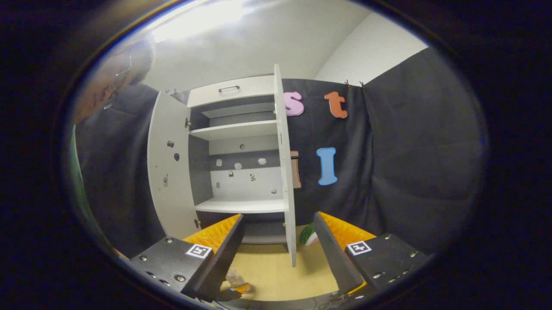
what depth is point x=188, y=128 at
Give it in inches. 23.5 in
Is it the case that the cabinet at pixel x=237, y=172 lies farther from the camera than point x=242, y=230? yes
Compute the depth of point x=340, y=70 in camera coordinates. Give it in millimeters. 1444 mm
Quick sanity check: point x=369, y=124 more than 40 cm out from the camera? yes
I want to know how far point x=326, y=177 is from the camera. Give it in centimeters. 97.1 cm
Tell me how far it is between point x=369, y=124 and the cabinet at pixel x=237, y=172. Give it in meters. 1.167 m
